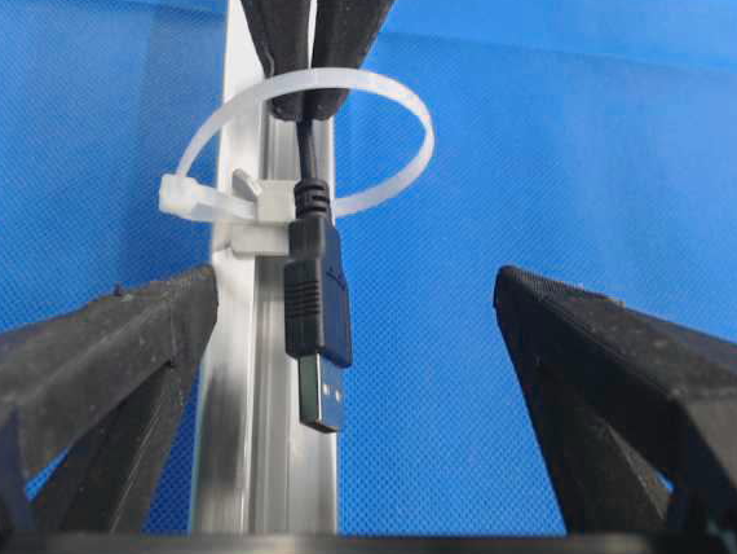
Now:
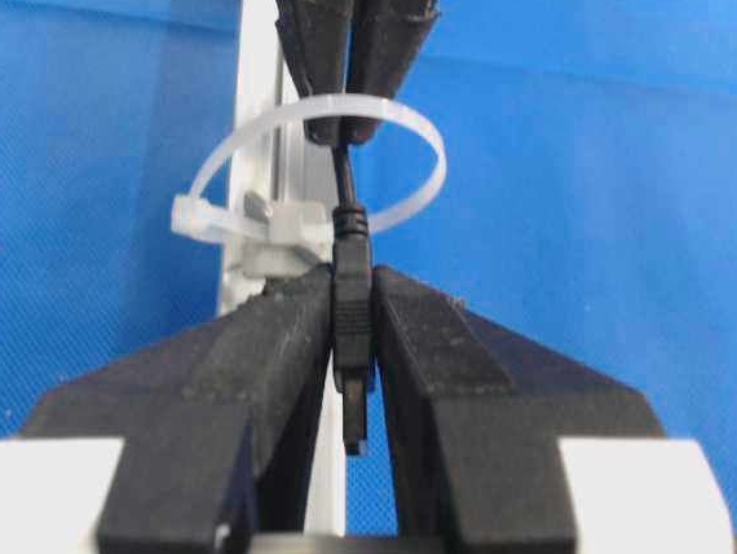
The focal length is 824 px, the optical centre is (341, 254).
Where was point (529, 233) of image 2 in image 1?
[523, 211]
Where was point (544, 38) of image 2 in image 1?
[538, 16]
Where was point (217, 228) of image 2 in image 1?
[206, 207]
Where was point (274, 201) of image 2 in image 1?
[263, 180]
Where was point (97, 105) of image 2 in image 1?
[86, 88]
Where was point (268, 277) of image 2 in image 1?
[257, 256]
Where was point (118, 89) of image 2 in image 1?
[107, 73]
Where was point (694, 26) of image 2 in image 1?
[689, 3]
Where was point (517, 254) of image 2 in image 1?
[511, 232]
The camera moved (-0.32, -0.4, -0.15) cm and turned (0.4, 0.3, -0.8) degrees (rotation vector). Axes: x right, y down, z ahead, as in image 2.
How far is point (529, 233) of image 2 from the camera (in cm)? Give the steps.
Match in image 1: (523, 211)
Lens distortion: small
Without the rotation = (523, 211) rotated by (-0.4, -0.3, 0.8) degrees = (519, 219)
Disparity in y = 219 - 233 = -14 px
Pixels from centre = 219 - 254 = -35 px
Depth = (focal length * move down - pixels from centre * move ahead) / disparity = (824 * (-0.4) - (-35) * (-0.15)) / (-14) = (-329.6 - 5.25) / (-14) = -334.85 / (-14) = 23.9 cm
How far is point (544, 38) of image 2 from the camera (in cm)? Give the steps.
Match in image 1: (538, 16)
Lens distortion: small
Without the rotation = (538, 16) rotated by (-0.4, -0.3, 0.8) degrees = (536, 25)
Disparity in y = 25 - 38 = -13 px
Pixels from centre = 25 - 254 = -229 px
Depth = (focal length * move down - pixels from centre * move ahead) / disparity = (824 * (-0.4) - (-229) * (-0.15)) / (-13) = (-329.6 - 34.35) / (-13) = -363.95 / (-13) = 28.0 cm
